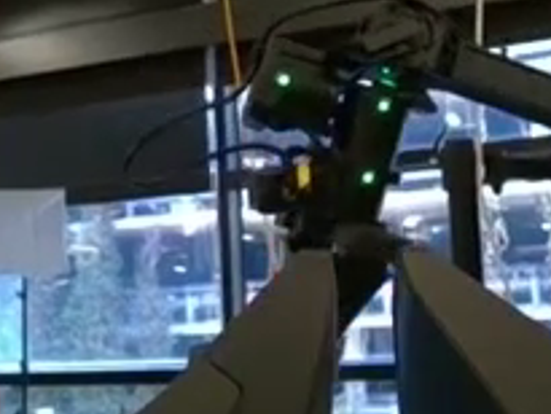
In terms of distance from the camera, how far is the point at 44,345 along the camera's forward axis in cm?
369.1

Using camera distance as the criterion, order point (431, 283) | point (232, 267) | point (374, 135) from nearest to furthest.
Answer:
point (431, 283) → point (374, 135) → point (232, 267)

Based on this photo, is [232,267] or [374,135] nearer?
[374,135]

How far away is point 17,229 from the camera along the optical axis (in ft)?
11.66

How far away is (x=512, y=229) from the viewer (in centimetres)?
338.4

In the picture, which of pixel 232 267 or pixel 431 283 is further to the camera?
pixel 232 267

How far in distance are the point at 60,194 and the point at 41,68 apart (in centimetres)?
57.9

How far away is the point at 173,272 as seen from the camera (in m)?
3.58

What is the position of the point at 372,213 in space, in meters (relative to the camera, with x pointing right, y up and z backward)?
(0.076, -0.004, -0.692)

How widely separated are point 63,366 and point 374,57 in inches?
126.39

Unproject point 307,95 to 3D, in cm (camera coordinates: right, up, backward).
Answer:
(2.5, 8.9, -68.6)

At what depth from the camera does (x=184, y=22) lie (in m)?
3.58

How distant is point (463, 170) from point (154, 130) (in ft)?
7.51

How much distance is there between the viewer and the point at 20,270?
11.652 ft

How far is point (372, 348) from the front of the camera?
3420 mm

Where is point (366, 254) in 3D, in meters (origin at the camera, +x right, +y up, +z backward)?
(0.065, -0.033, -0.635)

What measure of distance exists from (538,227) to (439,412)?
11.215 ft

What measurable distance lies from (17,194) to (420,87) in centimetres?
308.3

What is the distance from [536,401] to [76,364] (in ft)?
12.22

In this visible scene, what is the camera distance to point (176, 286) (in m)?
3.58

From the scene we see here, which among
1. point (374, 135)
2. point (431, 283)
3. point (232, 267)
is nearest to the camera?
point (431, 283)

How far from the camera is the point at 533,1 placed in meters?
3.26

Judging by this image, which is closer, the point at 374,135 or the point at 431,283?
the point at 431,283
